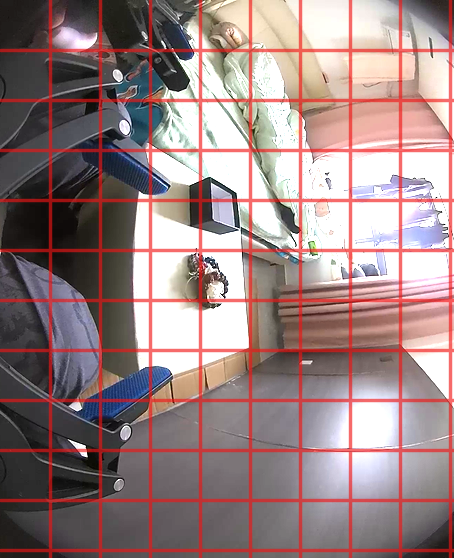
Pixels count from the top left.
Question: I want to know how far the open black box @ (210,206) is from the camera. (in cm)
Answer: around 42.5 centimetres

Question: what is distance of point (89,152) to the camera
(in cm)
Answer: around 5.9 centimetres

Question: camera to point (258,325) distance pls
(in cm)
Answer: around 168.3 centimetres

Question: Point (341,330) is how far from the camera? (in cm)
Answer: around 164.8 centimetres

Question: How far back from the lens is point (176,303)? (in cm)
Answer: around 39.0 centimetres

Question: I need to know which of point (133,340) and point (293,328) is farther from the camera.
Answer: point (293,328)

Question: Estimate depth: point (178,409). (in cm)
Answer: around 83.5 centimetres

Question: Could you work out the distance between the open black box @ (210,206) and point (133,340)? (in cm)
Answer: around 29.6 centimetres

